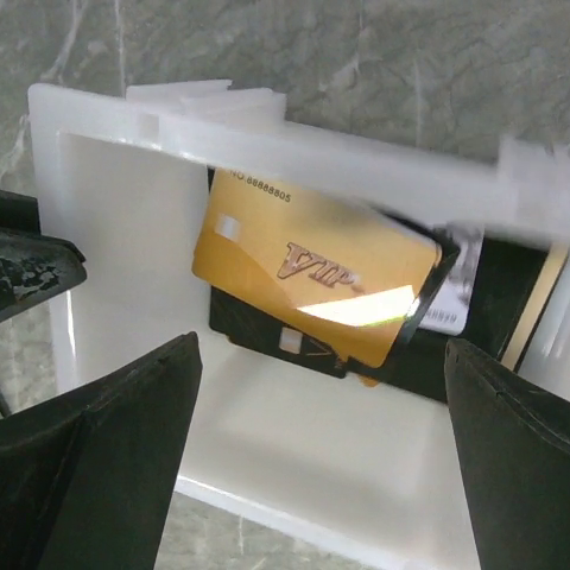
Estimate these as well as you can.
1. If the robot grabbed the orange-yellow credit card at column 299, row 249 when it meant to grab the pale whitish card at column 447, row 314, did it err to the left or right?
left
2. Of the pale whitish card at column 447, row 314 and the orange-yellow credit card at column 299, row 249, how many sit further right in the photo than the orange-yellow credit card at column 299, row 249: none or one?
one
